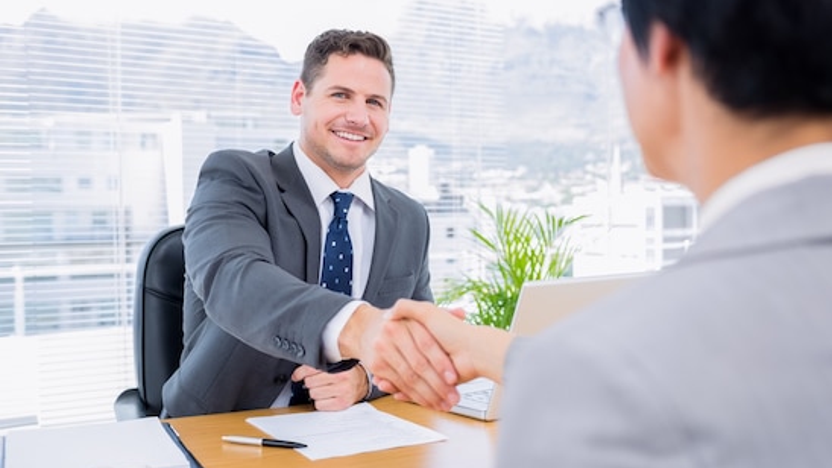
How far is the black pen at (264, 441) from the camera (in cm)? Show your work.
Edges: (221, 438), (306, 445)
Actual size across the line of sight ≈ 15.9 cm
Size in pixels = sqrt((306 - 221)^2 + (445 - 438)^2) = 85 px
Focal length ≈ 900 px
Depth = focal length * actual size / size in pixels = 900 * 15.9 / 85 = 168.4 cm
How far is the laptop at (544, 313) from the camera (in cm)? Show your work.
Edges: (464, 416), (612, 274)
Actual size across the line of sight ≈ 40.2 cm
Size in pixels = sqrt((612 - 464)^2 + (416 - 274)^2) = 205 px
Depth = focal length * actual size / size in pixels = 900 * 40.2 / 205 = 176.5 cm
